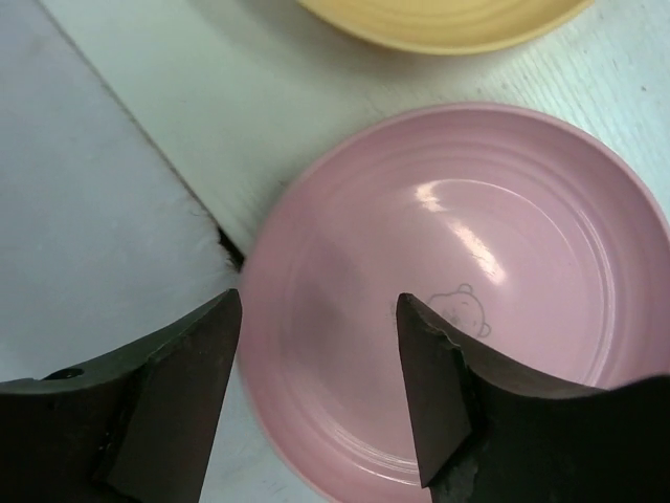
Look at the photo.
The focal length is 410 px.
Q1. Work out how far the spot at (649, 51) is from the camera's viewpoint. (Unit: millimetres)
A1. About 186 millimetres

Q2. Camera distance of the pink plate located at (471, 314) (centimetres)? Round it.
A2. About 20 centimetres

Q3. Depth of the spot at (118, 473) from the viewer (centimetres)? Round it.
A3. About 7 centimetres

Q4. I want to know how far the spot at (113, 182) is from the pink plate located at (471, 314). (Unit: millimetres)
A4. About 185 millimetres

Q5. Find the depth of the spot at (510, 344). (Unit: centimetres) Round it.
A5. About 20 centimetres

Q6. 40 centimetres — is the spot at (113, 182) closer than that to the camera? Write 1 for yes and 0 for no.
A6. 1

